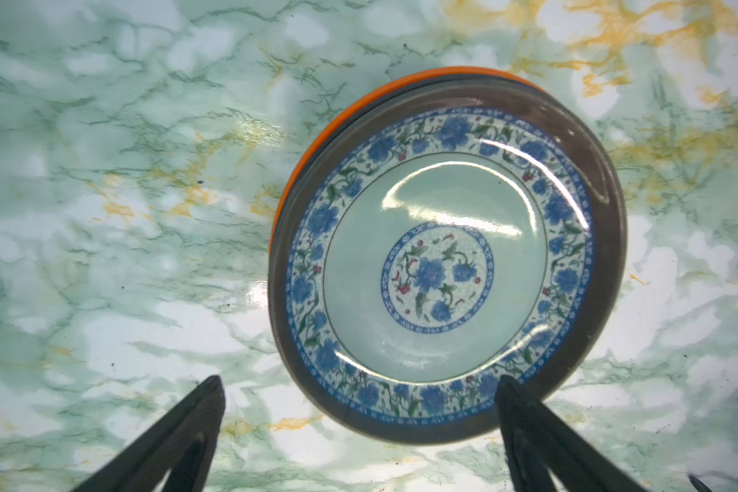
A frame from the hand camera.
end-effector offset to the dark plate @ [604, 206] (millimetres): right 104 / up 45 / forward 45
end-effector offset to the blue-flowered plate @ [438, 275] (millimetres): right 39 / up 14 / forward 43
